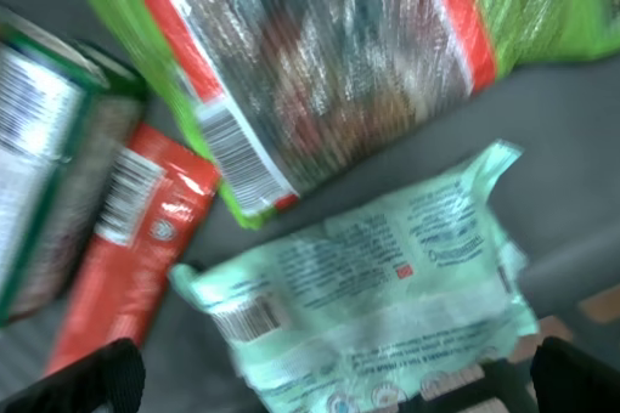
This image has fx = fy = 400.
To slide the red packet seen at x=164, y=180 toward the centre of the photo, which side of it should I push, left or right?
left
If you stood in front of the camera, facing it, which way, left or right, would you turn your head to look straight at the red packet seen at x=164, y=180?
right
